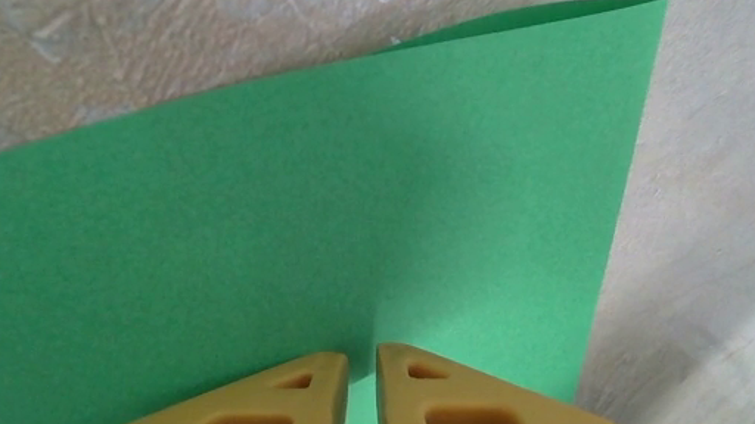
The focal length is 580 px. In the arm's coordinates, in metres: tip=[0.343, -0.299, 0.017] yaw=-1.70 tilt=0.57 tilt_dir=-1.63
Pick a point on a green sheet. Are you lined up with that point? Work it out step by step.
Green sheet: at (419, 193)
Going straight down, the gripper lands at: (354, 369)
Gap right in the image ≈ 0.008 m
Gap up in the image ≈ 0.032 m
Image right, in the arm's axes = (cos(yaw), sin(yaw)) = (cos(-1.70), sin(-1.70)) = (-0.129, -0.992)
Image up, in the arm's axes = (-sin(yaw), cos(yaw)) = (0.992, -0.129)
Move = gap right × image right + gap up × image up = 0.008 × (-0.129, -0.992) + 0.032 × (0.992, -0.129) = (0.031, -0.012) m
New position = tip + move = (0.343, -0.299) + (0.031, -0.012) = (0.374, -0.311) m
Length of the move = √(0.031² + (-0.012)²) = 0.033 m
Lined up (within 0.02 m)? 0.033 ≥ 0.02, so no
